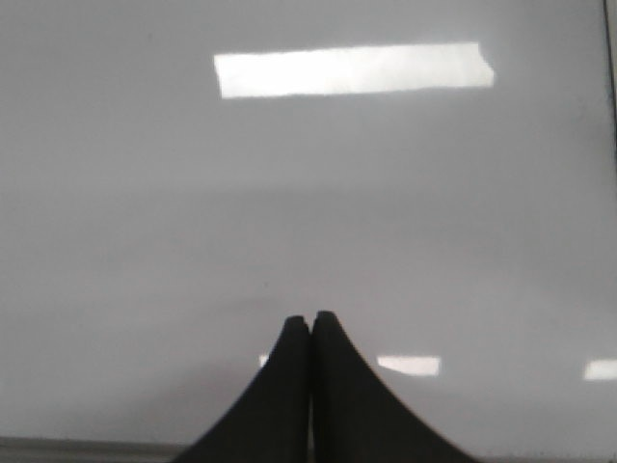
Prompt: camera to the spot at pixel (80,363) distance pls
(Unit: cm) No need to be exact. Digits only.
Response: 16

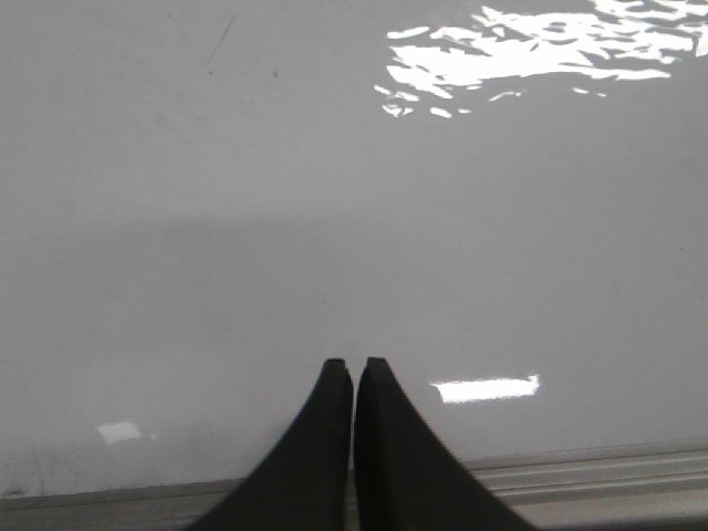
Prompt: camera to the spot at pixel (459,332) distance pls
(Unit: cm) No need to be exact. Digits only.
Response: 14

